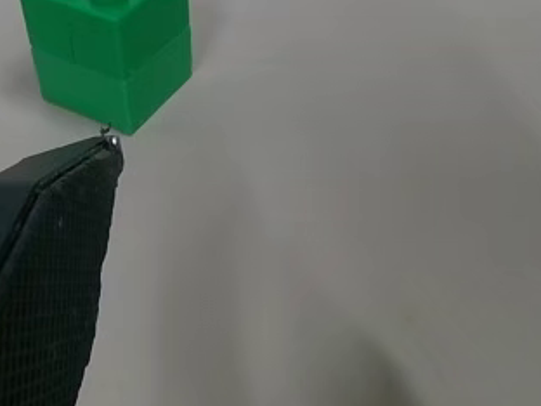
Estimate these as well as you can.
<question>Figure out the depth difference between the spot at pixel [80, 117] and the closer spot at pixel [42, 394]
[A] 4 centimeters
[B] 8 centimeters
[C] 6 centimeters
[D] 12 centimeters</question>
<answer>[D]</answer>
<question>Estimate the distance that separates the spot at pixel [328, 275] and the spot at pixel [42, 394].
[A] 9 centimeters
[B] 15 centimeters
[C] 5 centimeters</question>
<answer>[A]</answer>
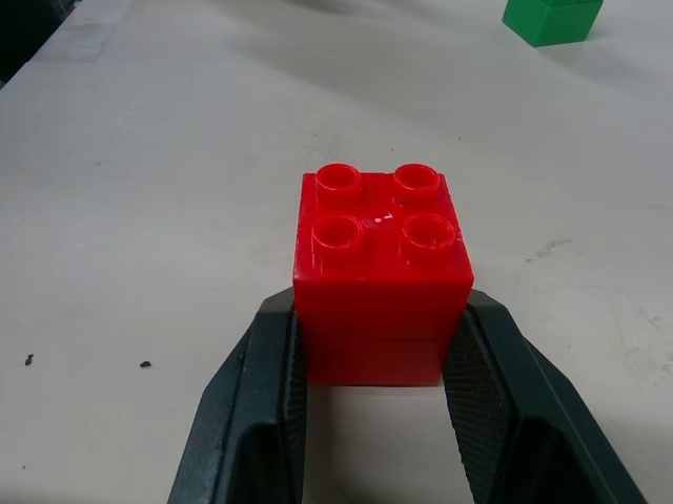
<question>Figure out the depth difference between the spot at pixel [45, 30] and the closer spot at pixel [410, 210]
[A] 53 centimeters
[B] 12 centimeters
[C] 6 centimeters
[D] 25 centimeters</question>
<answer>[B]</answer>
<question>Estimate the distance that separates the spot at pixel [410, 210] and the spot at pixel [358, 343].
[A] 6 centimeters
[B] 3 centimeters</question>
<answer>[B]</answer>
